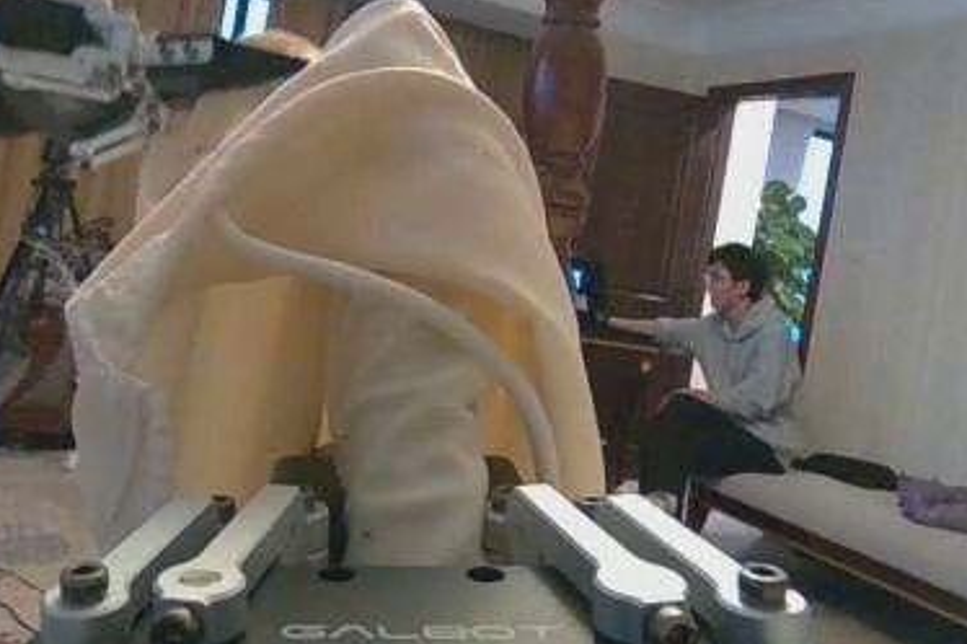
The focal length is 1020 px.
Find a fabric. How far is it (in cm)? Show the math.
Position in the image: (748, 355)
Edges: (711, 401), (790, 330)
Apparent size = √((790 − 711)² + (401 − 330)²) = 106 px
Real size ≈ 39.6 cm
Distance = focal length × real size / apparent size = 1020 × 39.6 / 106 = 381.1 cm
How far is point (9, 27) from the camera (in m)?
0.375
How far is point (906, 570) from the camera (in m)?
3.071
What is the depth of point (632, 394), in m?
3.861
